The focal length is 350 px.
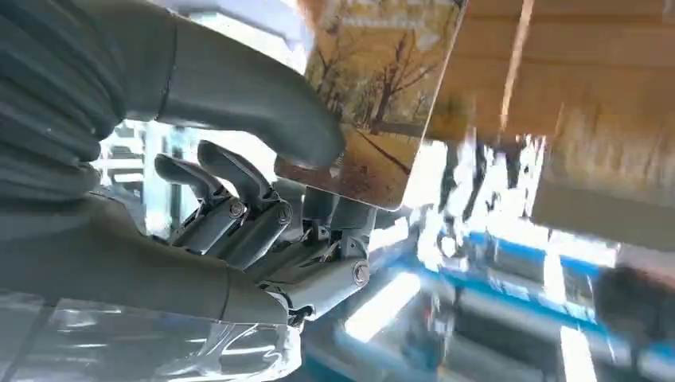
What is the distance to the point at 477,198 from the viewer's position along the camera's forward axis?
204.1 cm

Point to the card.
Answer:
(377, 95)

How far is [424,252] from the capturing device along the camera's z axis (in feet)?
7.618
